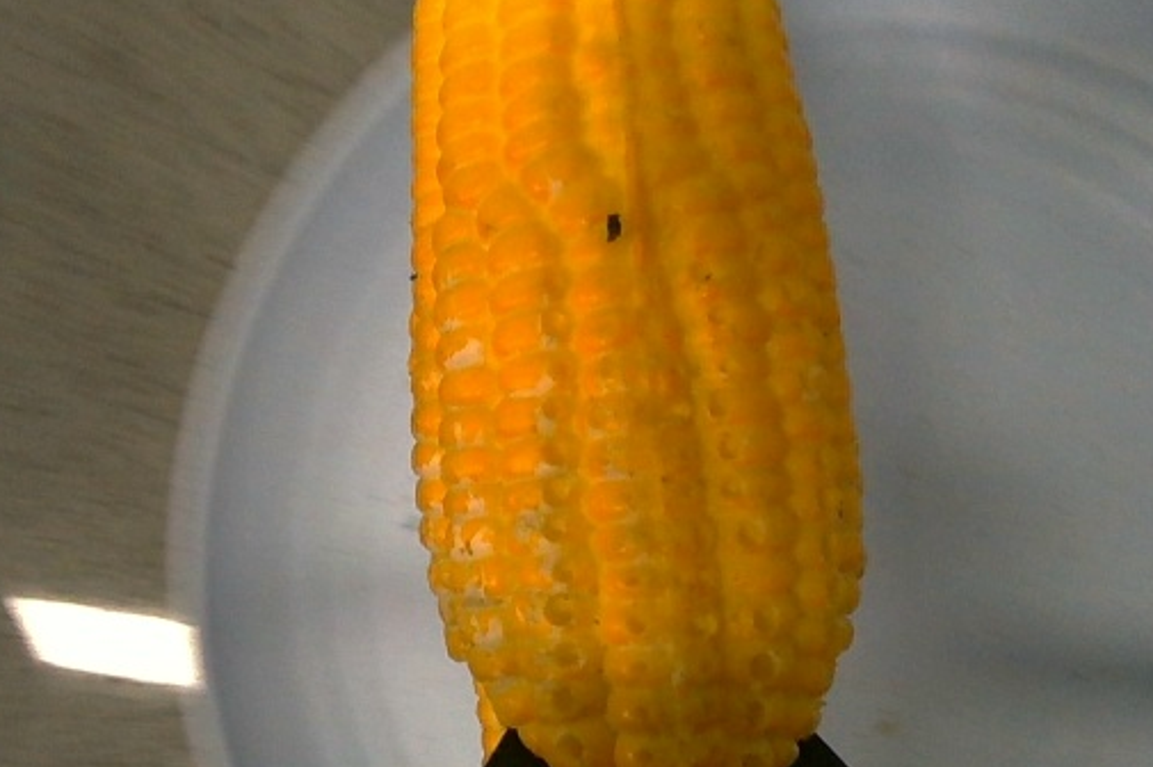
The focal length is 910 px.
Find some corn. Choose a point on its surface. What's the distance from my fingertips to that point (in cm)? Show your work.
Where the fingertips would meet: pixel (625, 712), depth ≈ 10.0 cm
Corn: pixel (640, 487), depth ≈ 8.0 cm
Ahead = object depth - fingertip depth = 8.0 - 10.0 = -2.0 cm
Right of the fingertips ≈ 0.0 cm
Down from the fingertips ≈ -2.4 cm
Distance = sqrt(ahead^2 + right^2 + down^2) = sqrt((-2.0)^2 + 0.0^2 + (-2.4)^2) = 3.1 cm
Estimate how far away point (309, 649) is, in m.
0.167
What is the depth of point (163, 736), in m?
0.199
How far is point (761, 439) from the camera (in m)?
0.082
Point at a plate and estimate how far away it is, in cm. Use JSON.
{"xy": [1046, 126], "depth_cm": 14.0}
